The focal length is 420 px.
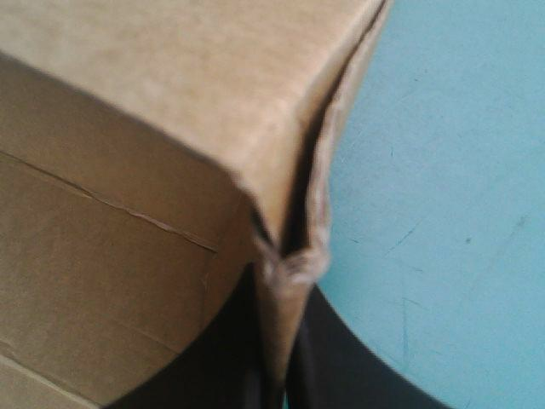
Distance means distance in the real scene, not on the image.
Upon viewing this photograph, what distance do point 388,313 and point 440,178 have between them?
95 millimetres

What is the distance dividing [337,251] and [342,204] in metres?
0.032

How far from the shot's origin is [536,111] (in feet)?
0.921

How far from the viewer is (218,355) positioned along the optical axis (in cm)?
7.5

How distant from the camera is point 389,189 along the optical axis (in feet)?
0.924

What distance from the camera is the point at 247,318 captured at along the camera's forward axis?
8.9cm

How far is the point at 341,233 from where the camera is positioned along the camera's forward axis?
282 mm

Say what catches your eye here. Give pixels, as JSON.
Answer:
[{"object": "board", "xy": [171, 128]}]

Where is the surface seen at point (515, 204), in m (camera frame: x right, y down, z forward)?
(0.159, 0.013, 0.278)

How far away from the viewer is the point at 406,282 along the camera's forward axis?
278 millimetres

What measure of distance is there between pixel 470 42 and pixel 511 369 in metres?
0.215

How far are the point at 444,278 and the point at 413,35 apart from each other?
0.537 feet

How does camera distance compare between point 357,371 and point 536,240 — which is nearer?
point 357,371

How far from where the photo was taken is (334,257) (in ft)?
0.922

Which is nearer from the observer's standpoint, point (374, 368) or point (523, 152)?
point (374, 368)

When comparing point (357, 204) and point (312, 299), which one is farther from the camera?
point (357, 204)

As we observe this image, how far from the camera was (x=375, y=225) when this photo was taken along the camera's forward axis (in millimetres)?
281

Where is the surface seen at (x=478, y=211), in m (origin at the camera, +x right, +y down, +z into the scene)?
(0.136, 0.018, 0.278)
